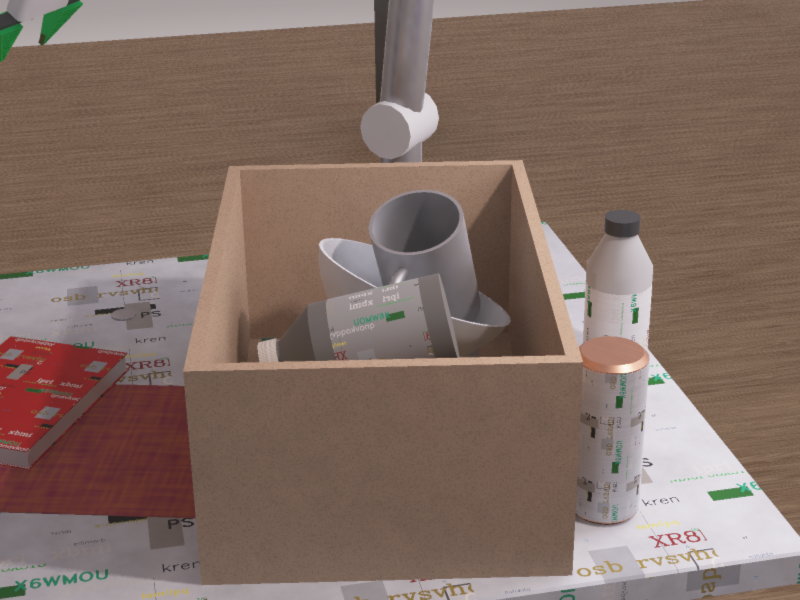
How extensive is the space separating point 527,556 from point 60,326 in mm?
574

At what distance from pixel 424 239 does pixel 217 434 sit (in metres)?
0.323

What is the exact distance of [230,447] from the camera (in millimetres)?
964

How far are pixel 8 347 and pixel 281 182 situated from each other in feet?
0.945

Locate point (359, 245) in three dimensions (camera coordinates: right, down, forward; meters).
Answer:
(-0.034, -0.046, 1.230)

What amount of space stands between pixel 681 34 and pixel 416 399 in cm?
478.4

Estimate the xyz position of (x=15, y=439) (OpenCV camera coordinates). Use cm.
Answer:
(-30.7, 11.1, 115.6)

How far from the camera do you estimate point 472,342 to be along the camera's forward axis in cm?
113.1

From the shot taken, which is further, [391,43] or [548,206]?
[548,206]

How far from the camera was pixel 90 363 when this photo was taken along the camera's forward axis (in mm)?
1271

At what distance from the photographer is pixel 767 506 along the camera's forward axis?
1.092 m

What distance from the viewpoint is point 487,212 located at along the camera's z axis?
129.6cm

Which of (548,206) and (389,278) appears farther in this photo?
(548,206)

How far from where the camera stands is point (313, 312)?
103.3cm

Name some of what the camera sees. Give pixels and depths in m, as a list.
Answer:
- can [611,429]: 1.032 m
- mug [422,231]: 1.208 m

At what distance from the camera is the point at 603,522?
3.501 feet

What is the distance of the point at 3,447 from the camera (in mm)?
1146

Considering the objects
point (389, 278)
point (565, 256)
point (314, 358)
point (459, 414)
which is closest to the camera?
point (459, 414)
